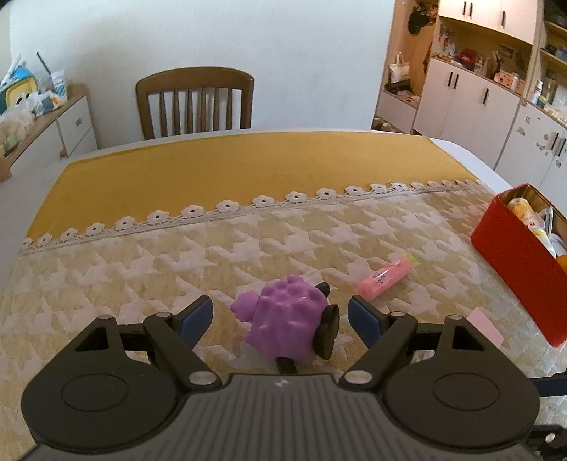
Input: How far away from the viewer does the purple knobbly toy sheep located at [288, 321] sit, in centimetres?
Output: The distance between the camera and the purple knobbly toy sheep located at [288, 321] comes out to 12.7 cm.
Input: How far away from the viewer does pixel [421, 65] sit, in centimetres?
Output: The range from the camera to pixel [421, 65] is 206.4 cm.
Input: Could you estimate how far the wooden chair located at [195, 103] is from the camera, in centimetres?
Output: The picture puts the wooden chair located at [195, 103] at a depth of 86.2 cm.
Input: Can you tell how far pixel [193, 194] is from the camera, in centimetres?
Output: Looking through the camera, pixel [193, 194] is about 26.1 cm away.
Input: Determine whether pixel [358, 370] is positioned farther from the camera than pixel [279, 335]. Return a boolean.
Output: false
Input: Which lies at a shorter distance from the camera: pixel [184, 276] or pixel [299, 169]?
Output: Measured from the camera, the closer of pixel [184, 276] and pixel [299, 169] is pixel [184, 276].
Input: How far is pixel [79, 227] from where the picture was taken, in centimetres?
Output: Looking through the camera, pixel [79, 227] is about 21.4 cm away.
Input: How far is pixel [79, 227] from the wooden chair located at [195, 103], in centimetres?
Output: In the real scene, pixel [79, 227] and the wooden chair located at [195, 103] are separated by 81.8 cm, point to point.
